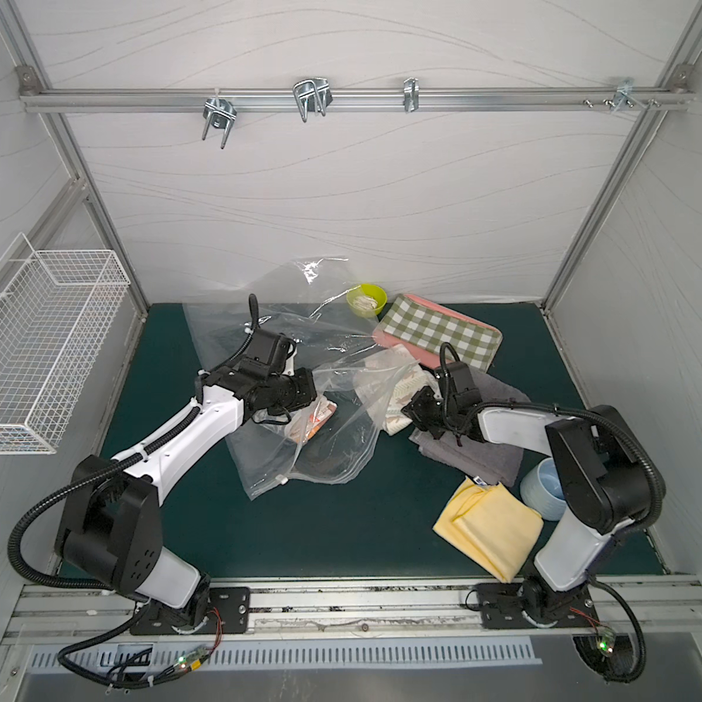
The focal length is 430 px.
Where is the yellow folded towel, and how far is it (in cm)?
(493, 525), 84.0 cm
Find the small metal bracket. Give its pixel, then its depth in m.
(410, 95), 0.801 m
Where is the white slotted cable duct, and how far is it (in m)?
(174, 656), 0.715 m
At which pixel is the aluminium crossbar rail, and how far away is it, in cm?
(34, 100), 78.4 cm
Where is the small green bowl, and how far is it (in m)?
(366, 299), 1.212 m
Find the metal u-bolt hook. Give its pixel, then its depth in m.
(310, 95), 0.787 m
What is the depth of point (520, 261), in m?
1.170
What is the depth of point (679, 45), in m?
0.775
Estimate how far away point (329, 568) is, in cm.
80.3
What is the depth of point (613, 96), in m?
0.795
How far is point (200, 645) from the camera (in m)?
0.716
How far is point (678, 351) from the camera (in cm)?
82.3
